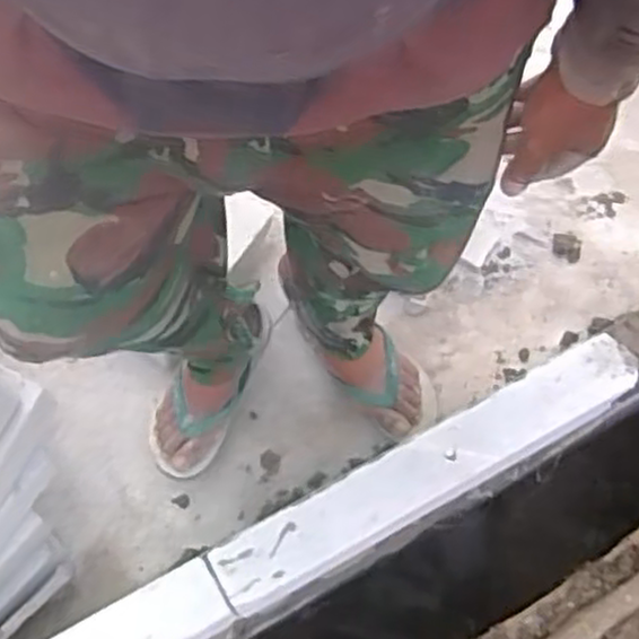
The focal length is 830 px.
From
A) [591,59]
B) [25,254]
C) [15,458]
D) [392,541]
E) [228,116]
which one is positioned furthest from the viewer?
[392,541]

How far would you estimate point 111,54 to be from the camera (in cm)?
37.4

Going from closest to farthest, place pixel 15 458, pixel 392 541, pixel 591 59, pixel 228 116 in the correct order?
pixel 228 116 → pixel 591 59 → pixel 15 458 → pixel 392 541

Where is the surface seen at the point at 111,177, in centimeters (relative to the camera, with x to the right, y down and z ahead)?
(-15.2, -10.3, 59.5)

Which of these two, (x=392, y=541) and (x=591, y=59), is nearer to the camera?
(x=591, y=59)

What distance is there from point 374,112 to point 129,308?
0.270m

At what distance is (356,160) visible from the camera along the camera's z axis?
0.646m

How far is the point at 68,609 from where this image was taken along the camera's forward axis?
1148mm

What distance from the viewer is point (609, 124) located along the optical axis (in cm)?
66.3

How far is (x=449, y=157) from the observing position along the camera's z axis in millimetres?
652

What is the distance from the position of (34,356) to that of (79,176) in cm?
20.9

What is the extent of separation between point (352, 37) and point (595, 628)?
1.546 meters

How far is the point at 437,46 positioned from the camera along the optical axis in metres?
0.525

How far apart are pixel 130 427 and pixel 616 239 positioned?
0.854 m

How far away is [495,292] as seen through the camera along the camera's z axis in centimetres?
135.2

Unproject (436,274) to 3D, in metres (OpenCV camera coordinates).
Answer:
(0.110, -0.042, 0.806)

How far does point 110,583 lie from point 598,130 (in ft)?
2.961

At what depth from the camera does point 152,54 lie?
0.363 metres

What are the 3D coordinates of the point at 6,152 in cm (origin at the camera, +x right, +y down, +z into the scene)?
(-22.2, -11.8, 57.5)

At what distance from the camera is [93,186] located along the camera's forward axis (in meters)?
0.594

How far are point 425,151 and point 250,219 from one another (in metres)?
0.682

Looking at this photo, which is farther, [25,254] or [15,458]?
[15,458]

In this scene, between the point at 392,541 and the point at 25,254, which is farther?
the point at 392,541
